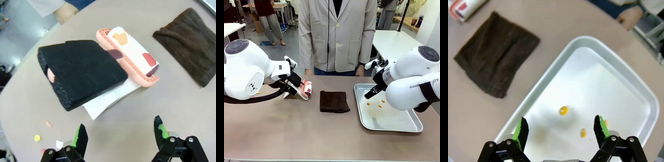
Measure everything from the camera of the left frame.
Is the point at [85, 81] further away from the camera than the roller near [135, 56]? No
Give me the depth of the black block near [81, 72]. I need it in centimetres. 11.9 centimetres.
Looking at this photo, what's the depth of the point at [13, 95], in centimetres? The point at [13, 95] sits about 29.6 centimetres away.
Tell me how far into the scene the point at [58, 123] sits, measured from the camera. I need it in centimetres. 25.4 centimetres from the camera.
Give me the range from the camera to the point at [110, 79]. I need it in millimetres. About 132 millimetres.
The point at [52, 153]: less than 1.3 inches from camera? No
